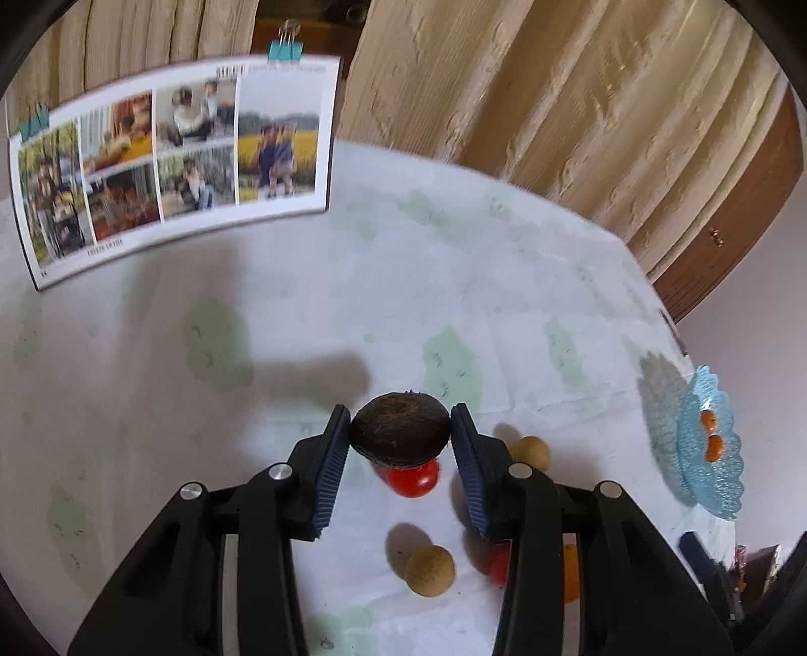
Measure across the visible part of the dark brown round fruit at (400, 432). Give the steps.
Physical size ~ 2.9 cm
Endpoints: (400, 392), (400, 468)
Size in the image = 468 - 392 = 76 px
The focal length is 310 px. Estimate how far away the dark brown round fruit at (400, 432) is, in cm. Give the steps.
Depth = focal length * physical size / size in the image = 310 * 2.9 / 76 = 11.8 cm
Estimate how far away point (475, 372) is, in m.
0.210
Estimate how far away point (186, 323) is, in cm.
16.3
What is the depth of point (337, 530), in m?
0.129
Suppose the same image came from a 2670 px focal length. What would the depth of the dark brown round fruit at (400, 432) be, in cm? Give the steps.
Depth = focal length * physical size / size in the image = 2670 * 2.9 / 76 = 101.9 cm
